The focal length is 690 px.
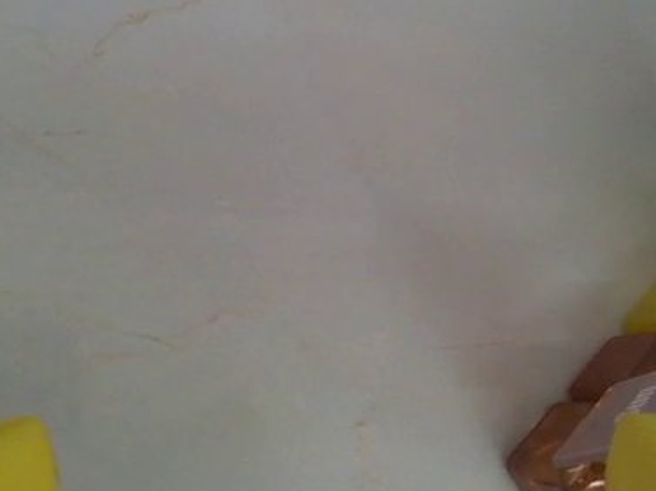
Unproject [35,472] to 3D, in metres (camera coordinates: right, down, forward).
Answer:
(-0.037, 0.028, 0.088)

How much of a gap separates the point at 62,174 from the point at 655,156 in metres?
0.183

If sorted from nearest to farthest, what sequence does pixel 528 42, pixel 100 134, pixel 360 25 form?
pixel 100 134, pixel 360 25, pixel 528 42

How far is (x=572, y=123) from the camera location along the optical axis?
0.211 meters

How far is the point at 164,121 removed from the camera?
0.157 metres

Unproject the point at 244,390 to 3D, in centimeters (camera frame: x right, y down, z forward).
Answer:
(-1.8, 3.2, 15.5)

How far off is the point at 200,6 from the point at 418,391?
0.357 feet

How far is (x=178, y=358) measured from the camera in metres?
0.149

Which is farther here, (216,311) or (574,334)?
(574,334)

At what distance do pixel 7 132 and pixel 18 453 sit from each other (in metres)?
0.083

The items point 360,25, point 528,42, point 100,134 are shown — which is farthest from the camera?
point 528,42

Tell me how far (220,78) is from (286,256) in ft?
0.151

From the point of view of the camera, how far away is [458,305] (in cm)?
18.2

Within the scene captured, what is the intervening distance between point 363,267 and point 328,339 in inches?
0.79

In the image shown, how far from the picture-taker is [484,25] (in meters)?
0.204

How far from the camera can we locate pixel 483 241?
189 mm

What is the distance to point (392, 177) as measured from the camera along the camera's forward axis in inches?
7.10

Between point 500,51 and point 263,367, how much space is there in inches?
4.65

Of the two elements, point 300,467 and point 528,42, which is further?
point 528,42

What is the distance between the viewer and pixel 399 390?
0.171 meters

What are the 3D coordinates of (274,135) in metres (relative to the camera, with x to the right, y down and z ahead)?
(-0.013, -0.027, 0.168)

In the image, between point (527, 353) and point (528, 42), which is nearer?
point (527, 353)

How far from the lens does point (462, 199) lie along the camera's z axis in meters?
0.189
